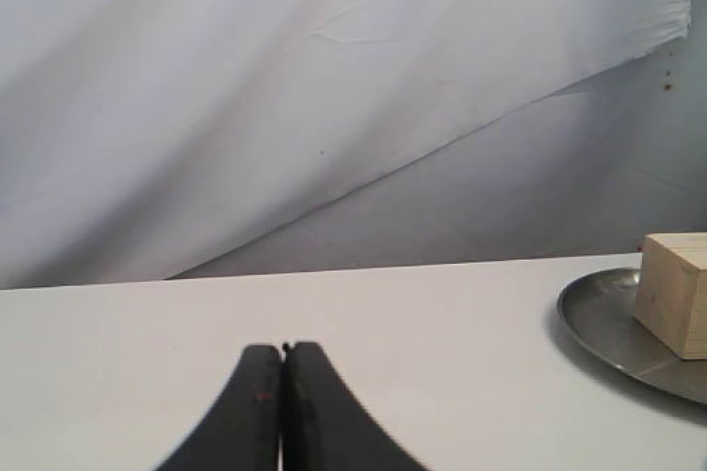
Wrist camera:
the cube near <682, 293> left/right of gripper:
Right.
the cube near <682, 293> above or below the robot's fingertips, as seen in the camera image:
Above.
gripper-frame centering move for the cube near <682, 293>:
Right: 25.3 cm / down: 11.1 cm.
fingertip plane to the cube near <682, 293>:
29.0 cm.
